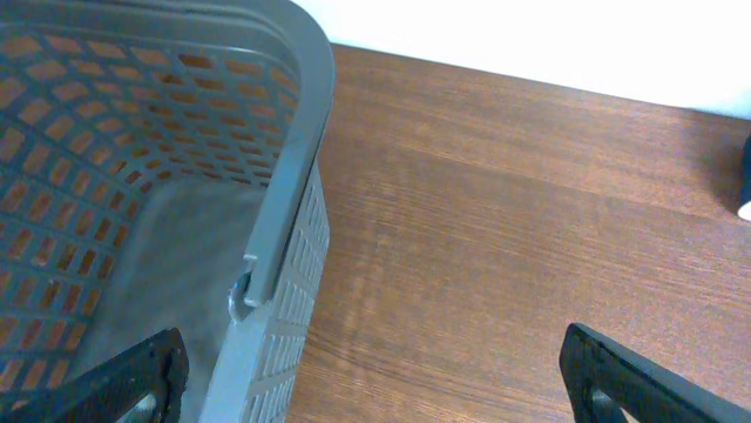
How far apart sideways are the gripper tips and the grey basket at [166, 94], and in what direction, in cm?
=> left by 17.8
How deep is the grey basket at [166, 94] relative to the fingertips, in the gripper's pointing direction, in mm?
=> 258
